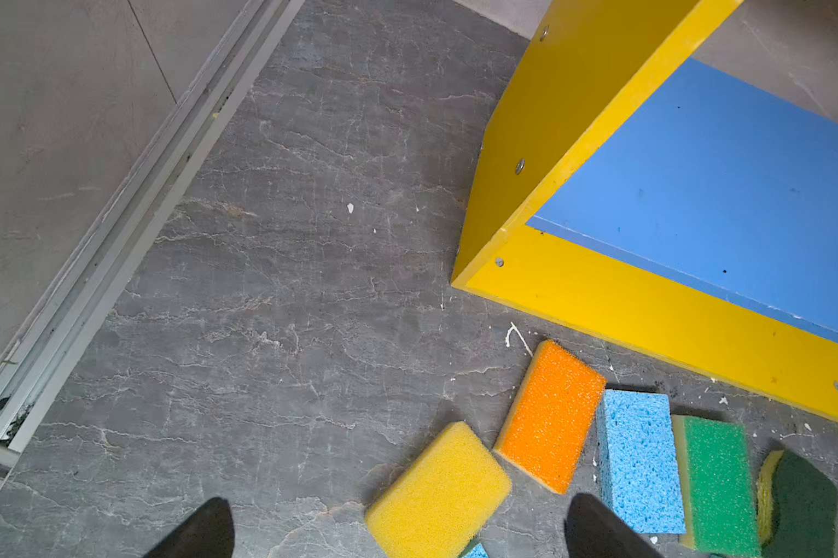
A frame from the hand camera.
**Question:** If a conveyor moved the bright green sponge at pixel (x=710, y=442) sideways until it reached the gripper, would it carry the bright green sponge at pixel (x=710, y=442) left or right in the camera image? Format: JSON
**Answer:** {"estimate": "left"}

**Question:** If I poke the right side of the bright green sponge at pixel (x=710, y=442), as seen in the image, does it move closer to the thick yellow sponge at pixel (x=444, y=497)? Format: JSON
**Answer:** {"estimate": "yes"}

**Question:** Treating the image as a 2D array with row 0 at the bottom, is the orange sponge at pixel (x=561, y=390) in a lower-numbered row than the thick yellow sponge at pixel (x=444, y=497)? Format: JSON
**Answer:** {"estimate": "no"}

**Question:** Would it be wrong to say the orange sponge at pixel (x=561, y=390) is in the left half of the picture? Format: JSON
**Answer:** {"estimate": "yes"}

